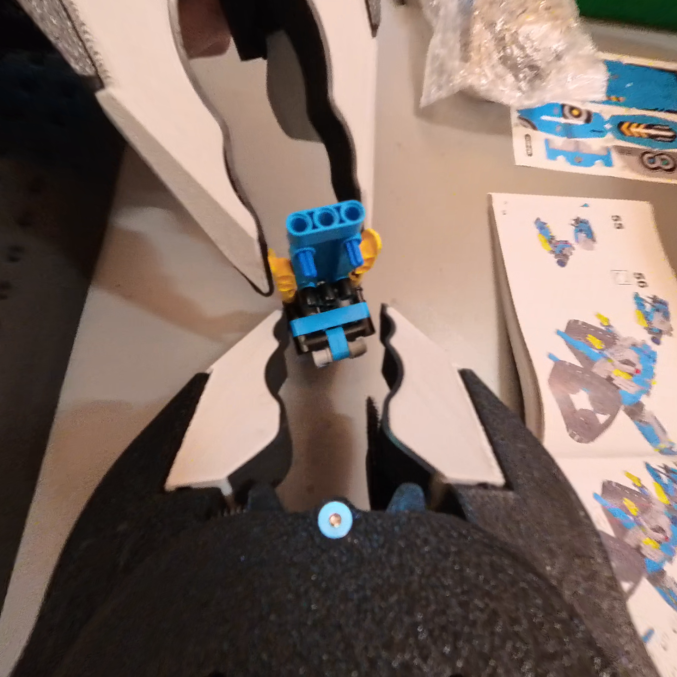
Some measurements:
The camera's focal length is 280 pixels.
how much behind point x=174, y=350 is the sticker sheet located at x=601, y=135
Close to 6.5 centimeters.
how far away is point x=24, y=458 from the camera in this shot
About 14.5 centimeters.
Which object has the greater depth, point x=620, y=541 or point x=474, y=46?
Point x=474, y=46 is more distant.
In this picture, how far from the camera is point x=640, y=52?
Its depth is about 26.0 centimeters.
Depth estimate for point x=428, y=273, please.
About 19.7 centimeters.
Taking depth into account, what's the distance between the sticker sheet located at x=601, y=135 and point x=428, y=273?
20.2 centimeters or so.
